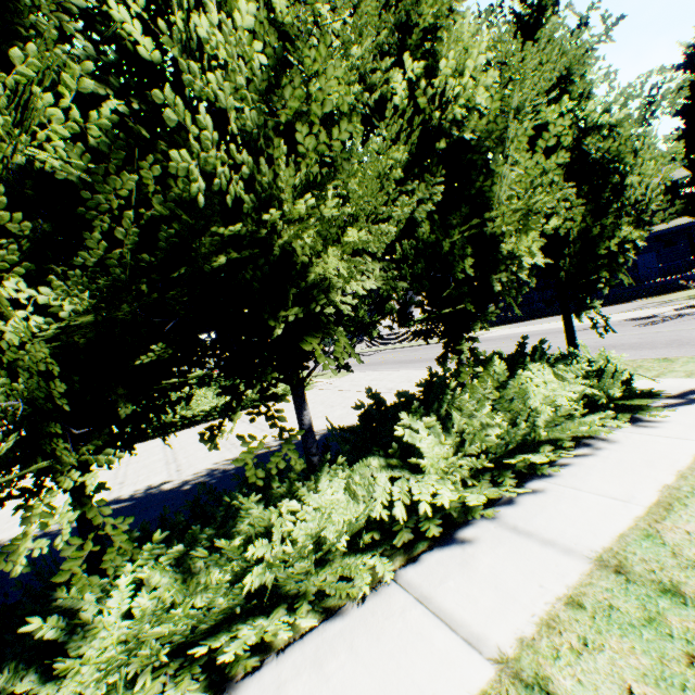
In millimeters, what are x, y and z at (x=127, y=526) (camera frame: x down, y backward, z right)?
(1200, -2334, -1477)

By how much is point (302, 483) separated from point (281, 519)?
1.45 feet

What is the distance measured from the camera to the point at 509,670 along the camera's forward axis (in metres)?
2.12

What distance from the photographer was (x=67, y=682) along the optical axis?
2.28 m

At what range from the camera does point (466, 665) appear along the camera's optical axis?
7.28ft

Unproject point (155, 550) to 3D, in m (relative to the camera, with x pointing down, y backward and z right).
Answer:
(1.60, -2.75, -1.52)

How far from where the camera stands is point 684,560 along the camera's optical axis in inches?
102

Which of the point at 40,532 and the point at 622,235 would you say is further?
the point at 40,532

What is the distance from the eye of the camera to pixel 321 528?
124 inches

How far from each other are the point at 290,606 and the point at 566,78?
7.69 m

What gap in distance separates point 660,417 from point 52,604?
6.85m

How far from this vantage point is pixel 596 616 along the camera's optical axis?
2.33 metres

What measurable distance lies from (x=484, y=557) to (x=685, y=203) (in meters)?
57.8

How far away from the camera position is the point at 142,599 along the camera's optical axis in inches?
103

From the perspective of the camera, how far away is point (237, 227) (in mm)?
2113

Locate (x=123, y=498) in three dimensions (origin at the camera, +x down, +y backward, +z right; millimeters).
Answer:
(3195, -7328, -4729)

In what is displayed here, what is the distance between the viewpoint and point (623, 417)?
507 centimetres

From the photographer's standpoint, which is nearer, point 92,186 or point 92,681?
point 92,681

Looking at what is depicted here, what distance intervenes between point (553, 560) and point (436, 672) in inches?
54.0

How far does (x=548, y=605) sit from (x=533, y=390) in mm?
2749

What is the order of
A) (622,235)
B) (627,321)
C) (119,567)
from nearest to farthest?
(119,567)
(622,235)
(627,321)

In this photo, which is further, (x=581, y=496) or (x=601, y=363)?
(x=601, y=363)

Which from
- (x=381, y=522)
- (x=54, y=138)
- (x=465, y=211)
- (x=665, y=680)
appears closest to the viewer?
(x=665, y=680)
